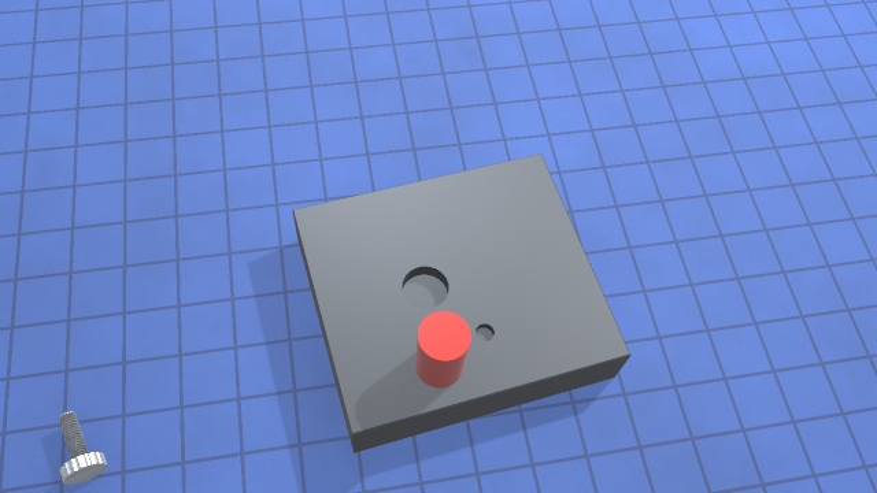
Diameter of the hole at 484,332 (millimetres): 7
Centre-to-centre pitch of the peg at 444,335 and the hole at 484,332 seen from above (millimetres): 20
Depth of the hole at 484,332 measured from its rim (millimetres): 4
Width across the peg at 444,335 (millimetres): 17
